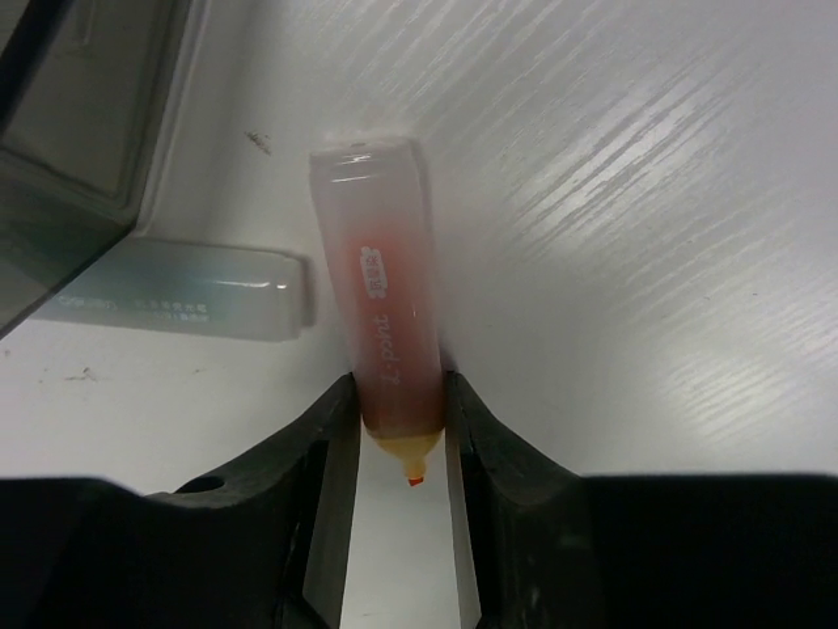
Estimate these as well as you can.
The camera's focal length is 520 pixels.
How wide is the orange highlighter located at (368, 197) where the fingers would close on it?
2.2 centimetres

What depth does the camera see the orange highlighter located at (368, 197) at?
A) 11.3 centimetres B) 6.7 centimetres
A)

